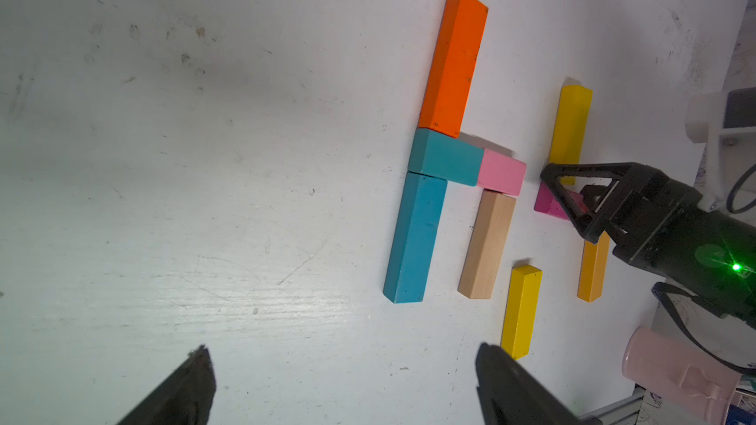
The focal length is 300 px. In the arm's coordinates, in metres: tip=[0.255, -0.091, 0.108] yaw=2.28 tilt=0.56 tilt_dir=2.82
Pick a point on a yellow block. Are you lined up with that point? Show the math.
Yellow block: at (574, 105)
Where the gripper would land: (273, 252)
Error right in the picture ~ 0.295 m
Error up in the picture ~ 0.088 m
Picture right, in the arm's axes = (cos(yaw), sin(yaw)) = (cos(2.28), sin(2.28)) = (-0.651, 0.759)
Picture up, in the arm's axes = (-sin(yaw), cos(yaw)) = (-0.759, -0.651)
Move = error right * picture right + error up * picture up = 0.295 * (-0.651, 0.759) + 0.088 * (-0.759, -0.651) = (-0.259, 0.167) m
New position = tip + move = (0.255, -0.091) + (-0.259, 0.167) = (-0.004, 0.076) m
Length of the move = sqrt((-0.259)**2 + 0.167**2) = 0.308 m
Lined up (within 0.02 m)? 0.308 >= 0.02, so no
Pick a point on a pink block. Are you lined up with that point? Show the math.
Pink block: at (502, 170)
Where the gripper would land: (273, 252)
Error right in the picture ~ 0.192 m
Error up in the picture ~ 0.036 m
Picture right, in the arm's axes = (cos(yaw), sin(yaw)) = (cos(2.28), sin(2.28)) = (-0.651, 0.759)
Picture up, in the arm's axes = (-sin(yaw), cos(yaw)) = (-0.759, -0.651)
Move = error right * picture right + error up * picture up = 0.192 * (-0.651, 0.759) + 0.036 * (-0.759, -0.651) = (-0.152, 0.122) m
New position = tip + move = (0.255, -0.091) + (-0.152, 0.122) = (0.103, 0.031) m
Length of the move = sqrt((-0.152)**2 + 0.122**2) = 0.195 m
Lined up (within 0.02 m)? 0.195 >= 0.02, so no
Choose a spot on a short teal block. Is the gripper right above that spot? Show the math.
Short teal block: at (422, 202)
Where the gripper would land: (273, 252)
Error right in the picture ~ 0.106 m
Error up in the picture ~ 0.020 m
Picture right, in the arm's axes = (cos(yaw), sin(yaw)) = (cos(2.28), sin(2.28)) = (-0.651, 0.759)
Picture up, in the arm's axes = (-sin(yaw), cos(yaw)) = (-0.759, -0.651)
Move = error right * picture right + error up * picture up = 0.106 * (-0.651, 0.759) + 0.020 * (-0.759, -0.651) = (-0.084, 0.067) m
New position = tip + move = (0.255, -0.091) + (-0.084, 0.067) = (0.171, -0.024) m
Length of the move = sqrt((-0.084)**2 + 0.067**2) = 0.107 m
Lined up (within 0.02 m)? 0.107 >= 0.02, so no
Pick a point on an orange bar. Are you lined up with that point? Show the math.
Orange bar: at (463, 22)
Where the gripper would land: (273, 252)
Error right in the picture ~ 0.134 m
Error up in the picture ~ 0.135 m
Picture right, in the arm's axes = (cos(yaw), sin(yaw)) = (cos(2.28), sin(2.28)) = (-0.651, 0.759)
Picture up, in the arm's axes = (-sin(yaw), cos(yaw)) = (-0.759, -0.651)
Move = error right * picture right + error up * picture up = 0.134 * (-0.651, 0.759) + 0.135 * (-0.759, -0.651) = (-0.190, 0.014) m
New position = tip + move = (0.255, -0.091) + (-0.190, 0.014) = (0.065, -0.077) m
Length of the move = sqrt((-0.190)**2 + 0.014**2) = 0.191 m
Lined up (within 0.02 m)? 0.191 >= 0.02, so no
